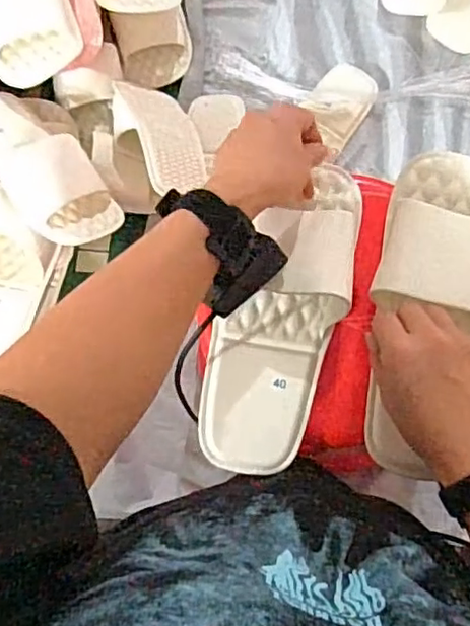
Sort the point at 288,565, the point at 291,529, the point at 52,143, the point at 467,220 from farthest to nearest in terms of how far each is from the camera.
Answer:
the point at 52,143 > the point at 467,220 > the point at 291,529 > the point at 288,565

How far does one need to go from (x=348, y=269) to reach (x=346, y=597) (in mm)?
278

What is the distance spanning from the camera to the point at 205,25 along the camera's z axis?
2.952 ft

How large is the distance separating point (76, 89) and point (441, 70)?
0.497m

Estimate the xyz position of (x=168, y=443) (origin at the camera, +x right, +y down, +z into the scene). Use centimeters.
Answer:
(-7.8, 15.8, 76.7)

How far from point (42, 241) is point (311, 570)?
0.536m

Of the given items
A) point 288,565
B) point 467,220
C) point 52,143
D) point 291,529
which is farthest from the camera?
point 52,143

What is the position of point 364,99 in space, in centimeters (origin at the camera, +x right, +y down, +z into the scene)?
(18.1, -29.4, 85.9)

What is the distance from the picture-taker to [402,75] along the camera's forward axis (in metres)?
0.867

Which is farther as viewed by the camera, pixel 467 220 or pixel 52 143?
pixel 52 143

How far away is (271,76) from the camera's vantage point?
34.14 inches

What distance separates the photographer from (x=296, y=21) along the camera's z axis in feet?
2.921

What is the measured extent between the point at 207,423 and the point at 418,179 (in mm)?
276

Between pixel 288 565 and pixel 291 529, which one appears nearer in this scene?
pixel 288 565

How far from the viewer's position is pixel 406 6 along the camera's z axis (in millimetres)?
884

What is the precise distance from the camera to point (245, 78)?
0.869m

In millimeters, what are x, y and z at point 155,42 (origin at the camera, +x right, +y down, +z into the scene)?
(-105, -370, 874)

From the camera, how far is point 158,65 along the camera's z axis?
2.918ft

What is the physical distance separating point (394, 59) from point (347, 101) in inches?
3.87

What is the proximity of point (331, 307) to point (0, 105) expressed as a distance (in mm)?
505

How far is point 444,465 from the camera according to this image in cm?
41.3

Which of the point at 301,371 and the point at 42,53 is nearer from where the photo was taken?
the point at 301,371

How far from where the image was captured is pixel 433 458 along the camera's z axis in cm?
41.7
